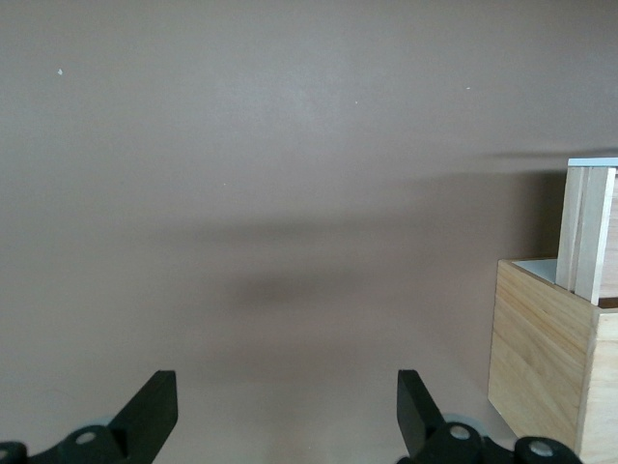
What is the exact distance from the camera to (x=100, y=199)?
0.541 m

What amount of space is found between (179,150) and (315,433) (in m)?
0.520

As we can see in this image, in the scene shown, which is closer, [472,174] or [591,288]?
[591,288]

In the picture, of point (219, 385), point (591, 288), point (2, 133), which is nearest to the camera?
point (591, 288)

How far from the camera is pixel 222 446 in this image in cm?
64.7

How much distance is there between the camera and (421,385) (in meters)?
0.135

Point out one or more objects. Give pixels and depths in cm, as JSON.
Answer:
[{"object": "box", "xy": [541, 366], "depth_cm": 50.0}]

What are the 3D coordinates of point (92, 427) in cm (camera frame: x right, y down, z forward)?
(-6.3, 5.5, 10.6)

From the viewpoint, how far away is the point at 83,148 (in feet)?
1.716

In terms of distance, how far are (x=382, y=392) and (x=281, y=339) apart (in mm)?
201

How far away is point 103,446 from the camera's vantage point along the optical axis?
10.0 centimetres

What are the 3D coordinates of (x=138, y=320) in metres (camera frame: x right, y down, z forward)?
(-0.273, 0.132, 0.586)

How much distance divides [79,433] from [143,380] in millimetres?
577

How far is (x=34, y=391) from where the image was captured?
60.5 centimetres

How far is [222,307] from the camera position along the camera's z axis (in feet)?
1.930

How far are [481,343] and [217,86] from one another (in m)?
0.579

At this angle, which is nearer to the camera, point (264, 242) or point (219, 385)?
point (264, 242)

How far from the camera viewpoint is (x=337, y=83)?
1.710 feet
